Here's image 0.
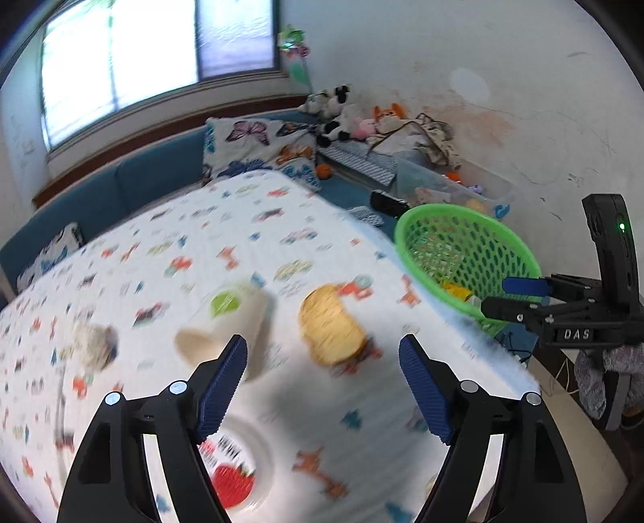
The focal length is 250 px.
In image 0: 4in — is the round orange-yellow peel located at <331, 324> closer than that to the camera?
no
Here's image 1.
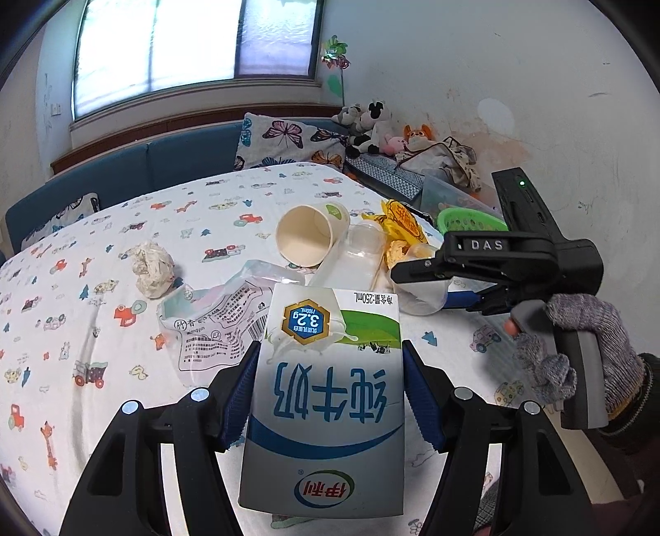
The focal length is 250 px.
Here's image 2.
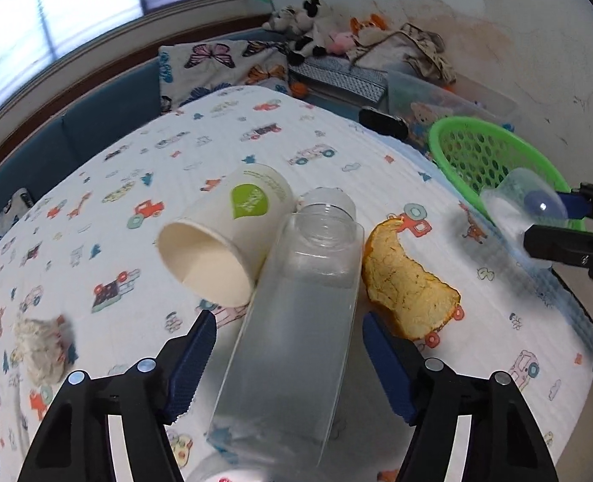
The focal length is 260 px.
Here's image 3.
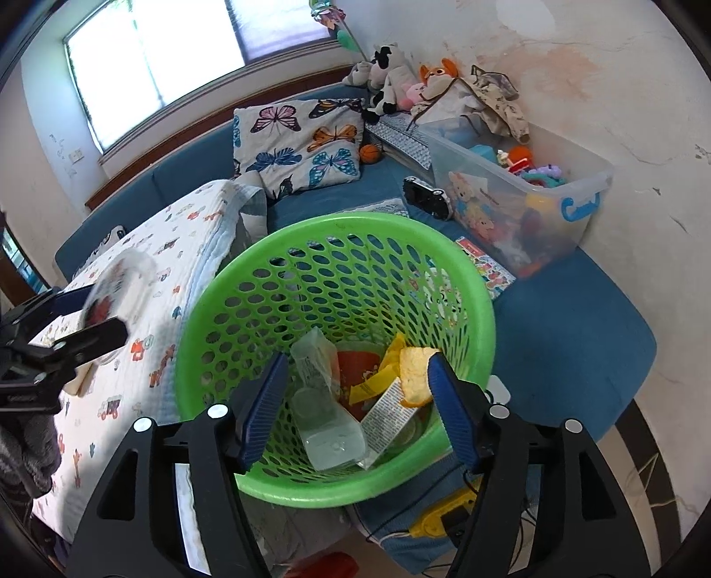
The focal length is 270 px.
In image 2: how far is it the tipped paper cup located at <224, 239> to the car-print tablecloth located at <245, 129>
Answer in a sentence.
It's about 9.9in.
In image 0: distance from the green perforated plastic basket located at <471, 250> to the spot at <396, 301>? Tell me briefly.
roughly 11.7in
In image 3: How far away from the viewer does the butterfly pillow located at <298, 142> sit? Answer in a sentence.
That's 39.9in.
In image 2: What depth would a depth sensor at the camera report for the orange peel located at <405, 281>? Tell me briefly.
Roughly 5.4in.
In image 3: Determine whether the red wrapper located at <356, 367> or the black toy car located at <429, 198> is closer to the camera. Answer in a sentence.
That's the red wrapper.
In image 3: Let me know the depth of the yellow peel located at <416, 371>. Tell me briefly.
Close to 11.1in.
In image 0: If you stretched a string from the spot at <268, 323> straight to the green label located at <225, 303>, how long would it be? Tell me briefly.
Roughly 2.7in.
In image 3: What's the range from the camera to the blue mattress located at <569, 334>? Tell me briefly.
Approximately 16.5in.
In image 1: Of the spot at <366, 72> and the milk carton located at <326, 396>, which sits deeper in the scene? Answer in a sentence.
The spot at <366, 72> is deeper.
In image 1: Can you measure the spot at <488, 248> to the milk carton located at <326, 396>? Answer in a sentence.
I get 5.1in.
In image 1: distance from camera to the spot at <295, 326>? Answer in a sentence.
It's roughly 4.4in from the lens.
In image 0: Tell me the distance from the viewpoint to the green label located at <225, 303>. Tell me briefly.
7.5in from the camera.
